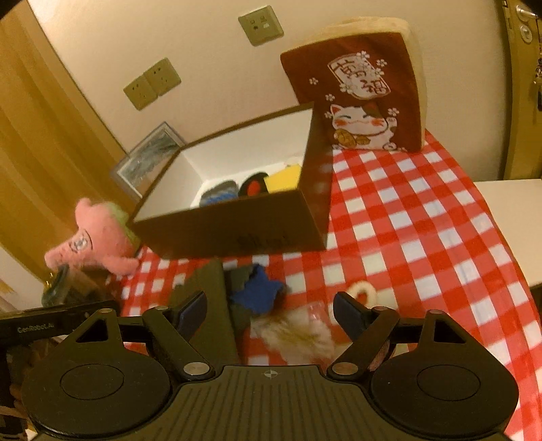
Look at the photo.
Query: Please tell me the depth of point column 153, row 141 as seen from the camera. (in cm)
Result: 62 cm
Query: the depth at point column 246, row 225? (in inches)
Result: 13 in
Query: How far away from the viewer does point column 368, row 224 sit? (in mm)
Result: 349 mm
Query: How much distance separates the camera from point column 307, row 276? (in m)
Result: 0.34 m
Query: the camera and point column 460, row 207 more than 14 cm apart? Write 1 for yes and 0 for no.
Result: 1
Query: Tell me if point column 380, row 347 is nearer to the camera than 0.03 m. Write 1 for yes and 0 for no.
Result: 0
